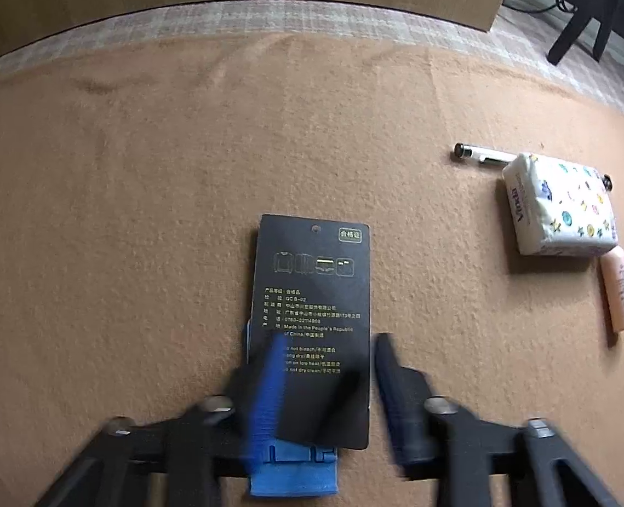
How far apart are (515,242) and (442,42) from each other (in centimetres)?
17.1

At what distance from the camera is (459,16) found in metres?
0.222

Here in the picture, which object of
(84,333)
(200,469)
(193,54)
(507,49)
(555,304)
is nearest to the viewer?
(200,469)

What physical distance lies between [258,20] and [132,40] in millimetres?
98

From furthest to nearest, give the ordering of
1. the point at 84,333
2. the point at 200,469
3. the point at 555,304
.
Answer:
1. the point at 555,304
2. the point at 84,333
3. the point at 200,469

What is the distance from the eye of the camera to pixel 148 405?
12.5cm

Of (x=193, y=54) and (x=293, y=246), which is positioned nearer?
(x=293, y=246)

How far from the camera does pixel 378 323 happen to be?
5.68 inches

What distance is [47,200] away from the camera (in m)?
0.148

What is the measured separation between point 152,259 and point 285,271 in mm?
64

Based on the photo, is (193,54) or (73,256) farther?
(193,54)

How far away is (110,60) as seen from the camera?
0.181 metres

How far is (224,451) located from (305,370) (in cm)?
6.6

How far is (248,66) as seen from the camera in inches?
7.21

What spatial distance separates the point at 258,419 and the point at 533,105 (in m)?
0.271

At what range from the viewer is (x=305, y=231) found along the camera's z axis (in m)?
0.146

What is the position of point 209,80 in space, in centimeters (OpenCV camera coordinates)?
(-6.3, -10.4, 17.8)

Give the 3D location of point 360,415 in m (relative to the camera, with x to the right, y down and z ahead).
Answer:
(0.019, 0.065, 0.124)

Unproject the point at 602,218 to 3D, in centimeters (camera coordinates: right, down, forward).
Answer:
(17.0, -2.0, 14.3)

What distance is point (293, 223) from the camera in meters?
0.146

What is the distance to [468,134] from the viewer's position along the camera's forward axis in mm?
182

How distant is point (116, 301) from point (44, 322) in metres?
0.048

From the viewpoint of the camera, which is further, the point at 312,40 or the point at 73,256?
the point at 312,40
